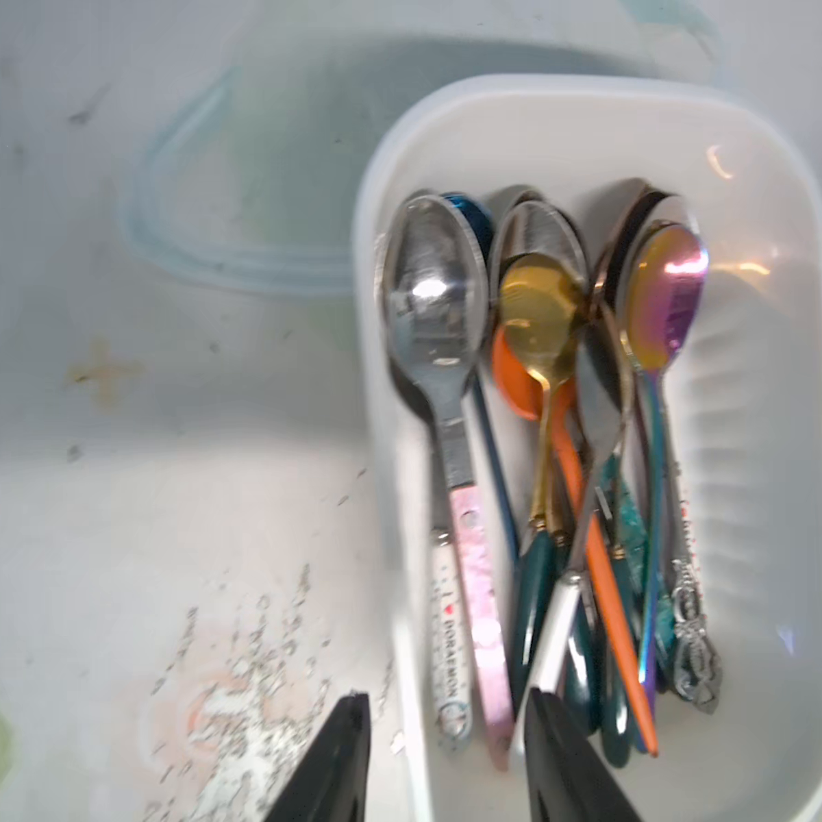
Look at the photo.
Could you work out the full three-part move from my fingertips to the pink-handled spoon at x=447, y=399 in inches? 0.0in to the left, then 0.7in up, then 4.1in forward
Give me the side offset to the storage box at x=588, y=91, measured from the fingertips. Use inches. 1.7in to the right
How far is the storage box at x=588, y=91 from where the picture was taken in inches? About 5.5in
Based on the wrist camera, what up or down move of the end effector aligns it with the storage box at x=588, y=91 in inches? 4.4in up
